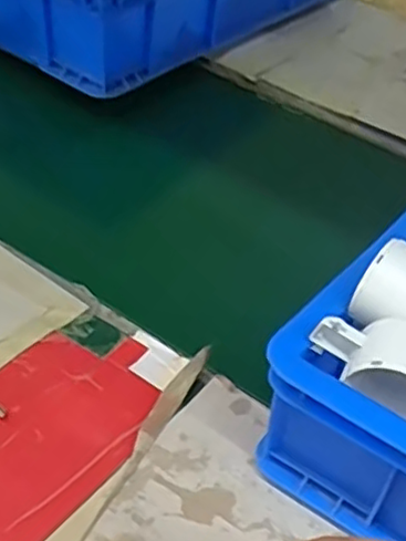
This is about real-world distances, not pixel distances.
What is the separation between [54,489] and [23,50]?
1.827 feet

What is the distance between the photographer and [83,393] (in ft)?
1.782

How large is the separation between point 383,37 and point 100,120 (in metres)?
0.433

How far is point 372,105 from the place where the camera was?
2.999 feet

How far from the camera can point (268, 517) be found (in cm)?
46.9

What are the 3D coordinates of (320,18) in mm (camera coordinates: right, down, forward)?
(169, -354, 1096)

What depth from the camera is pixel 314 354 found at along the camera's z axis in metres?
0.446

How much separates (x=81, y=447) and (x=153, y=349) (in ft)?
0.361

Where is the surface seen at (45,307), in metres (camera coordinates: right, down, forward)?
(-0.134, 0.033, 0.618)

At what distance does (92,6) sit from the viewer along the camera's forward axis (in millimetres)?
775

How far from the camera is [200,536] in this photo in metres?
0.458

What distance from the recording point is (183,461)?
498mm

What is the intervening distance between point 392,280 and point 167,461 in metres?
0.199

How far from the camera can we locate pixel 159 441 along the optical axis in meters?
0.508

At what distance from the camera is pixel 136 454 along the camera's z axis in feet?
1.632

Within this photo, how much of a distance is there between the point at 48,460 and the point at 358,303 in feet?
0.787

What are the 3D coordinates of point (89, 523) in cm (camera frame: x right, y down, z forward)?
(-7.6, 16.8, 45.7)
